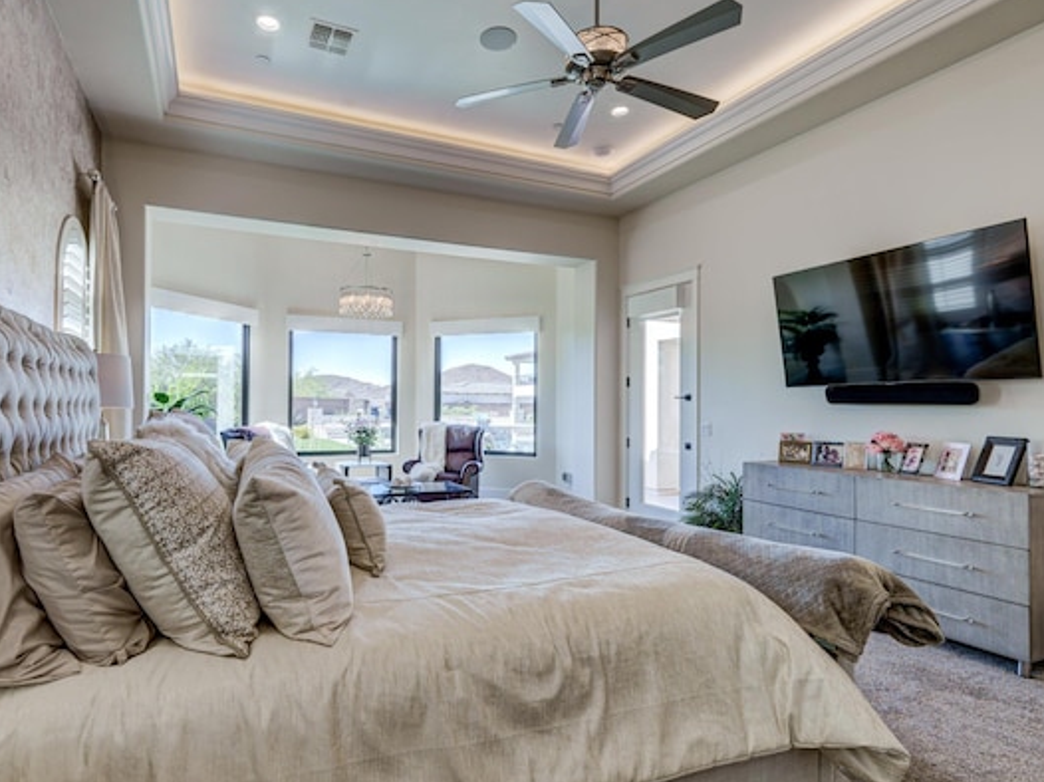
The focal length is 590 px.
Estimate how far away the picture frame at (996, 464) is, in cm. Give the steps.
Edges: (1008, 437), (990, 484)
Physical span ≈ 25.7 cm
Span in the image = √((1008 - 990)² + (484 - 437)²) = 50 px
Distance = focal length × physical span / span in the image = 590 × 25.7 / 50 = 303.3 cm
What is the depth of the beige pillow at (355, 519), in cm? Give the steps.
Edges: (334, 469), (375, 576)
Physical span ≈ 37.2 cm
Span in the image = √((375 - 334)² + (576 - 469)²) = 115 px
Distance = focal length × physical span / span in the image = 590 × 37.2 / 115 = 190.9 cm
